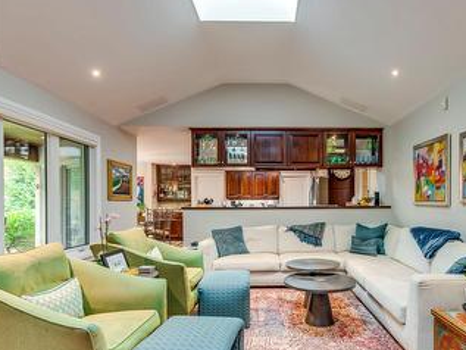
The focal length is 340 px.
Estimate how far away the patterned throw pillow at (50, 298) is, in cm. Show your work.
Edges: (23, 297), (83, 298)
True size ≈ 35.3 cm
Size in the image = √((83 − 23)² + (298 − 297)²) = 60 px
Distance from the camera = focal length × true size ÷ size in the image = 340 × 35.3 ÷ 60 = 200.0 cm
